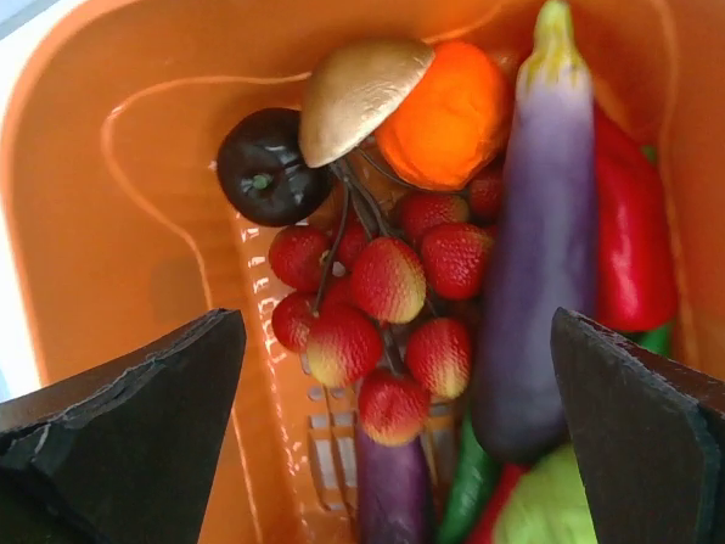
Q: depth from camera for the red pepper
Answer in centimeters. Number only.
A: 23.2
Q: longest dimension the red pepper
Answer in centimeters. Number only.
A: 7.7
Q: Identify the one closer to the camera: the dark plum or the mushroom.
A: mushroom
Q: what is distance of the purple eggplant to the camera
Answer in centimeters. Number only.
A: 21.3
